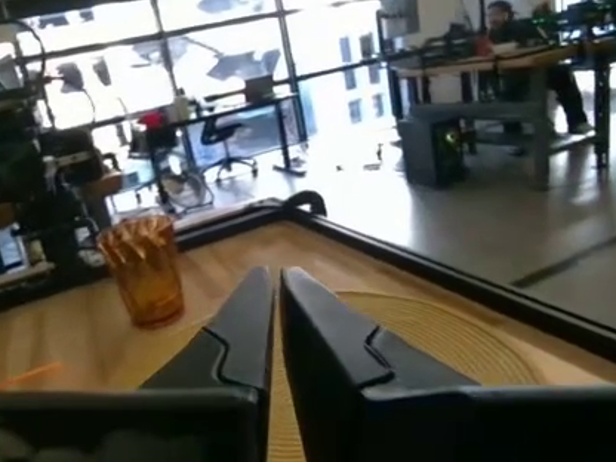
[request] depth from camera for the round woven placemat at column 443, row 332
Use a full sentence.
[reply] Measured from the camera, the round woven placemat at column 443, row 332 is 429mm away.
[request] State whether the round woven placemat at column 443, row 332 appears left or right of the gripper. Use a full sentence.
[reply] To line up with the round woven placemat at column 443, row 332, the gripper must shift right.
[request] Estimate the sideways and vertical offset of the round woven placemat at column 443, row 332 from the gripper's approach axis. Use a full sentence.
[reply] The in-plane displacement from the gripper axis to the round woven placemat at column 443, row 332 amounts to 170mm to the right and 196mm down.
